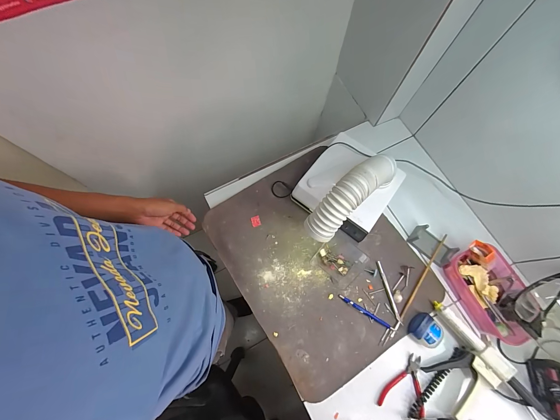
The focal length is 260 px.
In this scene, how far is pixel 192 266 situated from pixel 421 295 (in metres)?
0.500

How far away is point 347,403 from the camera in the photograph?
51.9 cm

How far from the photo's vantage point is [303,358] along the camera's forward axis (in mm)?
540

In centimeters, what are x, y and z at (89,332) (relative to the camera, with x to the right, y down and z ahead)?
(-14.8, 9.5, 19.8)

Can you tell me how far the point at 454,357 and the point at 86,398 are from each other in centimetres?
63.9

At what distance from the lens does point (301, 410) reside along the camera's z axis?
114.1cm

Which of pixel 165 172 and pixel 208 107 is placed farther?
pixel 165 172

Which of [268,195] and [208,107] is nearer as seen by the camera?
[268,195]

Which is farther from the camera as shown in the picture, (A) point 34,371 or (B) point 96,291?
(B) point 96,291

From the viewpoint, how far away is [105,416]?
0.189 meters

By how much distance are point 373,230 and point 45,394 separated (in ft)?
1.978

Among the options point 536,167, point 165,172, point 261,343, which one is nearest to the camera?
point 536,167

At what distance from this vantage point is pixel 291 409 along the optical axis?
1.142 meters

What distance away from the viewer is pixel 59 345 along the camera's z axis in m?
0.175

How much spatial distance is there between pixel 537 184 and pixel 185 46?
34.23 inches

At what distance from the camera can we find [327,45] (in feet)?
2.032

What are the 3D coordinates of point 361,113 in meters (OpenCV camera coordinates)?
(0.277, -0.328, 0.872)

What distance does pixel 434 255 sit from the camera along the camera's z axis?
60.7 centimetres

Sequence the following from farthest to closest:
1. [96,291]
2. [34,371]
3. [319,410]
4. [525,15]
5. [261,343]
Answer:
[261,343]
[319,410]
[525,15]
[96,291]
[34,371]

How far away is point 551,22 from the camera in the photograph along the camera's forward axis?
16.14 inches

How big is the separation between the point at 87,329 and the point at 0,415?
64 millimetres

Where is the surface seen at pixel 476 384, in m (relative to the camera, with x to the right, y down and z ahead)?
(0.387, 0.343, 0.504)

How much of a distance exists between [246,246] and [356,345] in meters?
0.325
